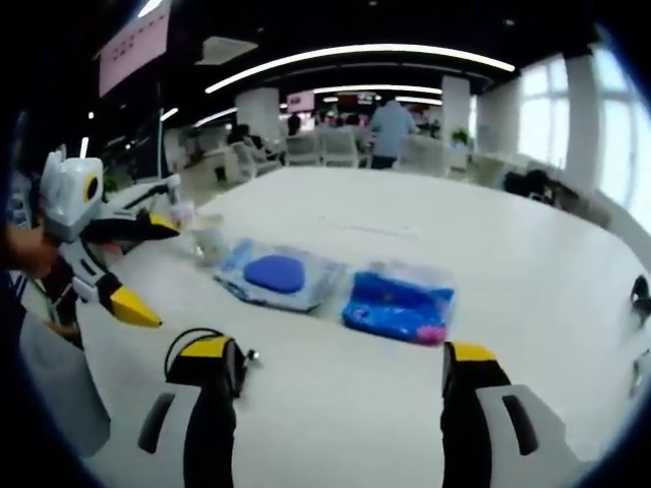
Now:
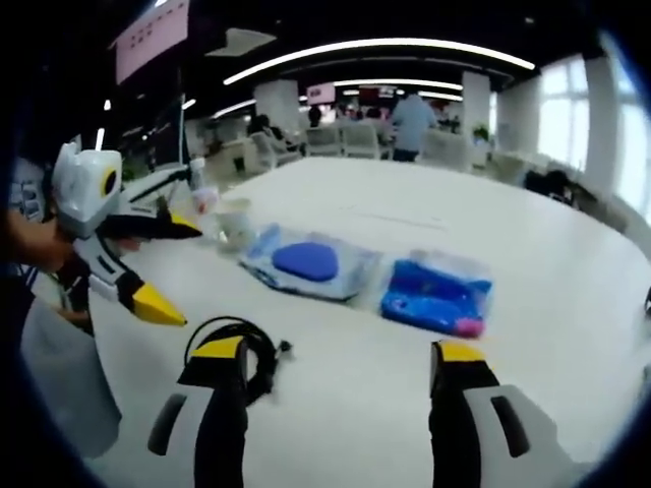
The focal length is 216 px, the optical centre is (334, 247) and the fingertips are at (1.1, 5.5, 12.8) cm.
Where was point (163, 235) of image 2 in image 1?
[142, 237]
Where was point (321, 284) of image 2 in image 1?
[288, 296]
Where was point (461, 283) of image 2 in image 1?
[422, 291]
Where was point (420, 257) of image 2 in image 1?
[380, 269]
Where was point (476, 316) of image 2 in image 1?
[439, 323]
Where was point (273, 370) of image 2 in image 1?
[242, 376]
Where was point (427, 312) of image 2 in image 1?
[388, 321]
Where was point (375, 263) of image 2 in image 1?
[340, 275]
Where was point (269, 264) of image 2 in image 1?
[240, 278]
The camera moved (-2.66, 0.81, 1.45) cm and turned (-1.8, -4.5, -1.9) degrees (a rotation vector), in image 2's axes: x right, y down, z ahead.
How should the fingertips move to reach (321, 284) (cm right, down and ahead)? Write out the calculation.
Match in image 1: (288, 296)
Lens distortion: too large to triangulate
Depth ≈ 28.8 cm
Right of the camera = (x - centre x) · depth / focal length = (321 - 334) · 28.8 / 216 = -1.7 cm
Down from the camera = (y - centre y) · depth / focal length = (284 - 247) · 28.8 / 216 = 4.9 cm
Offset = (right, down, depth) - fingertips = (-1.7, 4.9, 28.8) - (1.1, 5.5, 12.8) = (-2.8, -0.6, 16.0) cm
If I closed now, would that point be between the fingertips? no
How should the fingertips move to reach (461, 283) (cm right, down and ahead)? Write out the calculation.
Match in image 1: (422, 291)
Lens distortion: too large to triangulate
Depth ≈ 23.1 cm
Right of the camera ≈ 15.6 cm
Down from the camera ≈ 4.4 cm
Offset = (right, down, depth) - fingertips = (15.6, 4.4, 23.1) - (1.1, 5.5, 12.8) = (14.5, -1.1, 10.3) cm
If I closed now, would that point be between the fingertips? no
